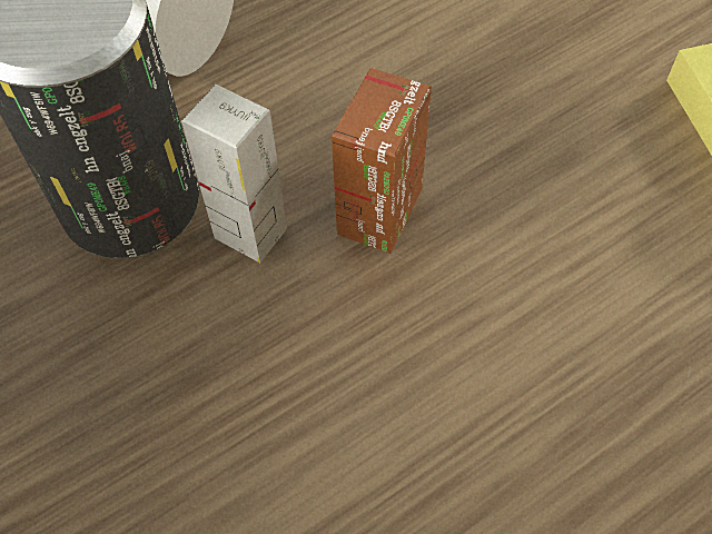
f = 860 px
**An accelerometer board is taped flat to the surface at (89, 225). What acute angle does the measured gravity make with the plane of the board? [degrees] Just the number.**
0

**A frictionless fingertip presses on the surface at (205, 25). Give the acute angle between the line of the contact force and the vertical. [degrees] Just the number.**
90

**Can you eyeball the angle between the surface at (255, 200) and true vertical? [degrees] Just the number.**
0

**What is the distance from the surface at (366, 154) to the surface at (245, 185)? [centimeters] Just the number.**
5

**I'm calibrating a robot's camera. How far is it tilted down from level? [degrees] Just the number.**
59

